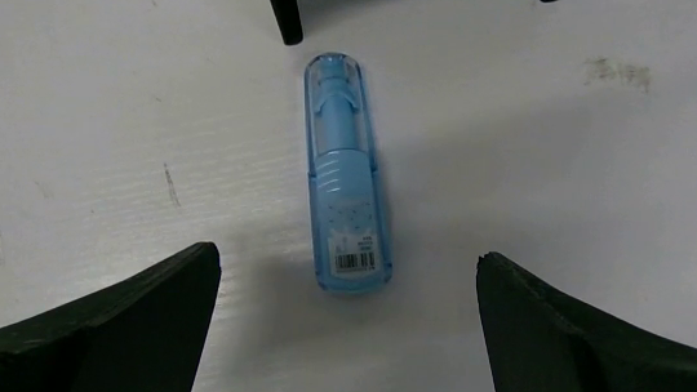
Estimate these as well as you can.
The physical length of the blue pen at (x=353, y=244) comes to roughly 0.085 m.
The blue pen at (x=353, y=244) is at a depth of 0.173 m.
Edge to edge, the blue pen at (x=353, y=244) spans 0.024 m.
